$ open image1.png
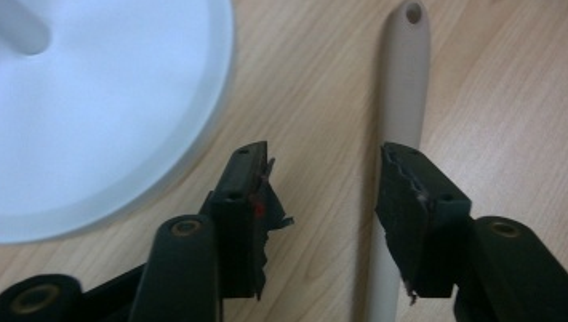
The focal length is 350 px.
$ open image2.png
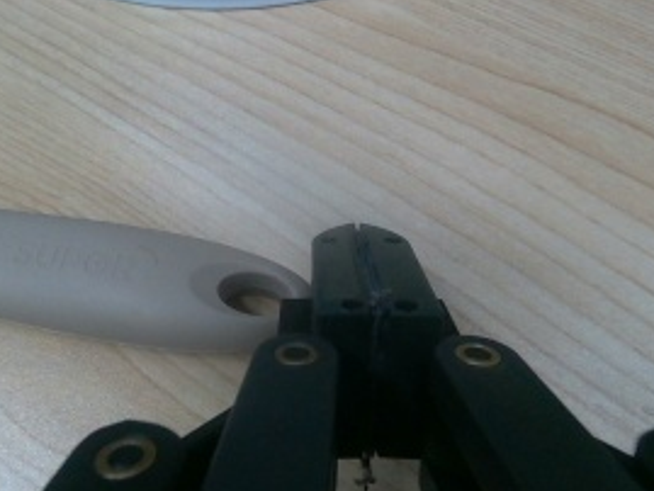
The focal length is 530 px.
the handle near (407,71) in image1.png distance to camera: 16.7 centimeters
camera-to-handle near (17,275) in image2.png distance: 9.6 centimeters
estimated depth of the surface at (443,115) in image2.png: 13.6 centimeters
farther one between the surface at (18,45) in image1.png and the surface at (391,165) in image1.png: the surface at (18,45) in image1.png
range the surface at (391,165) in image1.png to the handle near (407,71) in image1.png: 9.2 centimeters
